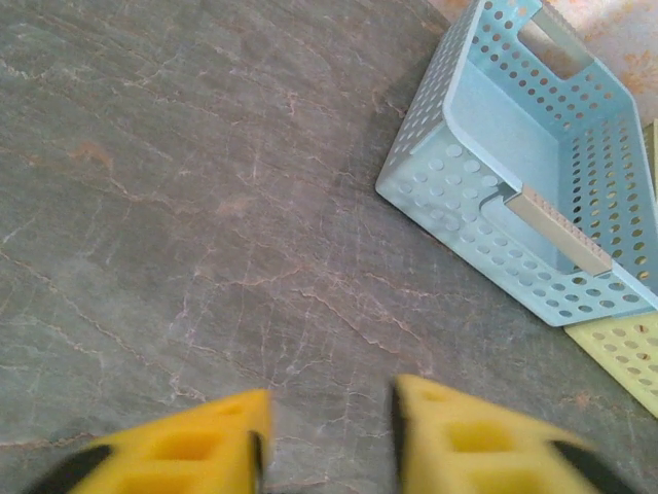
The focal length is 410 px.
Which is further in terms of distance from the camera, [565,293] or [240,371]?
[565,293]

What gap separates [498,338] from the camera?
11.68 inches

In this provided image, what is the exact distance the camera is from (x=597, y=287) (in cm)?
27.1

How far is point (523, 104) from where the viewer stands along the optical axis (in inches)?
18.31

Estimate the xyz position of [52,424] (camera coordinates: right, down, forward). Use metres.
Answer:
(-0.104, 0.068, 0.154)

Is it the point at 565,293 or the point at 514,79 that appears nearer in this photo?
the point at 565,293

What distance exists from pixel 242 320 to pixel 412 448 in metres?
0.150

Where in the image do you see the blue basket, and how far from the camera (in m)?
[452,175], 0.246 m

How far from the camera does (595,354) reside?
0.336 metres

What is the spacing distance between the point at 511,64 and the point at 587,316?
0.290m

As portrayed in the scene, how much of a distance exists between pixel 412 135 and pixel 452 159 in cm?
4.4

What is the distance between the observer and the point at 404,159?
0.257m

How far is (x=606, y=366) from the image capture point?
34.0 centimetres

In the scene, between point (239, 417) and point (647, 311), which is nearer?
point (239, 417)

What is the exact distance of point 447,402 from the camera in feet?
0.240

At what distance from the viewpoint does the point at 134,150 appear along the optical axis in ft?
0.707

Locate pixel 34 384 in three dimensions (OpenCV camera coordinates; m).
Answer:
(-0.113, 0.053, 0.156)

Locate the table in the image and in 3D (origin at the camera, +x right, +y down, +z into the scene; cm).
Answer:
(154, 206), at (-8.8, -2.2, 20.9)

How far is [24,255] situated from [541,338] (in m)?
0.344
